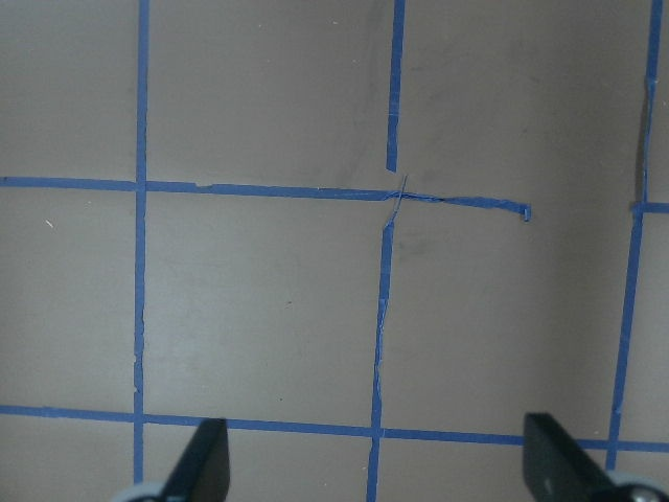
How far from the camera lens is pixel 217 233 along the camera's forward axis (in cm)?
48.0

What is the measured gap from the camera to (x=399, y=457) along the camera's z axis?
49.7 centimetres

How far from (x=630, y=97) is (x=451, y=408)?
0.344 meters

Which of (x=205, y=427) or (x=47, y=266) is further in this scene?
(x=47, y=266)

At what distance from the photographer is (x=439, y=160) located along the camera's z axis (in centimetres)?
46.5

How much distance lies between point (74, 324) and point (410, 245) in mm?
350

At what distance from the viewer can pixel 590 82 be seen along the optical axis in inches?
17.80

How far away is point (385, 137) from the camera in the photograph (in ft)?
1.524

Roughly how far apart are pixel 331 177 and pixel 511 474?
352 mm

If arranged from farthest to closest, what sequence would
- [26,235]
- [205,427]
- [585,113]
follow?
[26,235], [585,113], [205,427]

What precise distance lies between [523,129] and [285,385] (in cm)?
34.1

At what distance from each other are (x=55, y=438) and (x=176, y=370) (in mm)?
152

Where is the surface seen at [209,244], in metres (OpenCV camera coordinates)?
(-0.125, -0.008, 0.481)

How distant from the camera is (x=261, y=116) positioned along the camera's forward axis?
0.467 m

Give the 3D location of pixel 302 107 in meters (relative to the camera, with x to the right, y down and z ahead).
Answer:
(-0.032, -0.139, 0.465)

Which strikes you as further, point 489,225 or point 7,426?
point 7,426

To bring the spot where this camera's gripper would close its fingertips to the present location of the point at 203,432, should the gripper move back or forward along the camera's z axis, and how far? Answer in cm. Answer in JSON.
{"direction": "back", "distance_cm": 2.4}

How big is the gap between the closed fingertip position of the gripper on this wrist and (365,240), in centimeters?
32.3

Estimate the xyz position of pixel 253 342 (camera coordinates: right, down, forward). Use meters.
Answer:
(-0.083, 0.091, 0.490)

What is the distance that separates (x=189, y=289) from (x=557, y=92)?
402mm

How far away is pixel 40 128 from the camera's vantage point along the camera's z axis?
476 millimetres

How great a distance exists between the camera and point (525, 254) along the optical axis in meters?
0.471

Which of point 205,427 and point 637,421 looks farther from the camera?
point 637,421

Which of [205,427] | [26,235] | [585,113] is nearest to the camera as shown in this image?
[205,427]

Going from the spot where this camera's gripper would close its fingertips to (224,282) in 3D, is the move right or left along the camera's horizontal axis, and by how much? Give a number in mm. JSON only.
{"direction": "left", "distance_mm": 124}

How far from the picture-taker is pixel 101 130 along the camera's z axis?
474 mm

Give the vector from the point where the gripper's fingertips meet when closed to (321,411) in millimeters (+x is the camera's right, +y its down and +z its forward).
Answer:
(-27, 104, 334)
